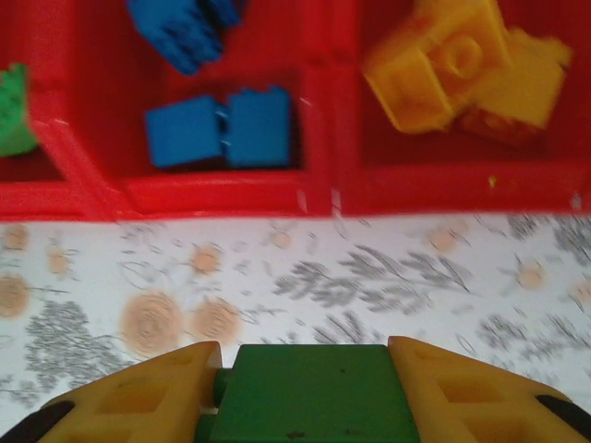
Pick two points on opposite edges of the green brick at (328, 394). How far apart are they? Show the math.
Physical size ≈ 3.6 cm
Endpoints: (223, 394), (404, 394)
Size in the image = 404 - 223 = 181 px
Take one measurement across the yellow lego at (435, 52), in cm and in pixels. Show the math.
Physical size ≈ 4.5 cm
Endpoints: (407, 20), (475, 98)
Size in the image = √((475 - 407)² + (98 - 20)²) = 103 px
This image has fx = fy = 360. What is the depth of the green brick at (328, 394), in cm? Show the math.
Distance = focal length · physical size / size in the image = 360 · 3.6 / 181 = 7.2 cm
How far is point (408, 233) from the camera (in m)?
0.20
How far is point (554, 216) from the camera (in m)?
0.19
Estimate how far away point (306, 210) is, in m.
0.18
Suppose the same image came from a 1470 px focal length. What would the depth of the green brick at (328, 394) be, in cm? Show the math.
Distance = focal length · physical size / size in the image = 1470 · 3.6 / 181 = 29.2 cm
